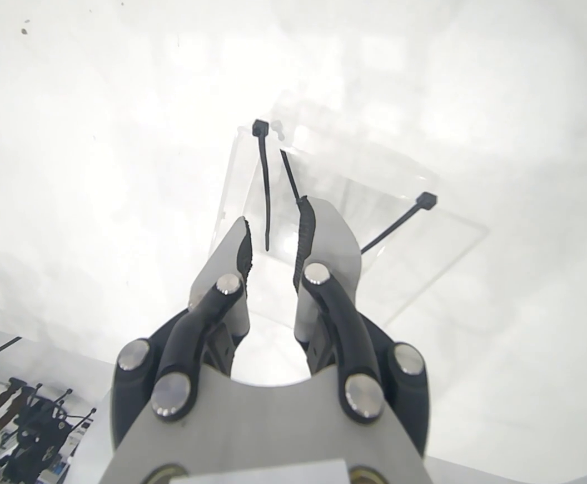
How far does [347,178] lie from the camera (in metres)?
0.126

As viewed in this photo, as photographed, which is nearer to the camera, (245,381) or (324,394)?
(324,394)

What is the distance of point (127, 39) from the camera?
100 mm

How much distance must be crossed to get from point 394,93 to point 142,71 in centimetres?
11.5

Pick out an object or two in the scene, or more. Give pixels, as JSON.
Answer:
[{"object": "zip tie", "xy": [264, 182]}, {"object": "clear acrylic stand", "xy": [417, 254]}]

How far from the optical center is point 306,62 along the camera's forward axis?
0.321ft

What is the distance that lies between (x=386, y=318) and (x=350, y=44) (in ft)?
0.534

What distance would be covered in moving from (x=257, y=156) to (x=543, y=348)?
21.3 centimetres

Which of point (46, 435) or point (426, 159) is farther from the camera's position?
point (46, 435)

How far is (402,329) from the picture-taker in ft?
0.612

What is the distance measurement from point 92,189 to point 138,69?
93mm

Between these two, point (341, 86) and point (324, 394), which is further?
point (341, 86)

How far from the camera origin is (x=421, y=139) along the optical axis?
0.110 metres

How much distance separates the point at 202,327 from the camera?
0.067m

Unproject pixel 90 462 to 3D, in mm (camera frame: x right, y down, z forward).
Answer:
(-343, 371, 424)

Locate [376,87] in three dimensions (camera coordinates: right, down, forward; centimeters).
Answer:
(3.4, -6.4, 10.0)

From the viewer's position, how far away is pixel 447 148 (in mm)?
111

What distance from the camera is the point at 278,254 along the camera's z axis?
16.4cm
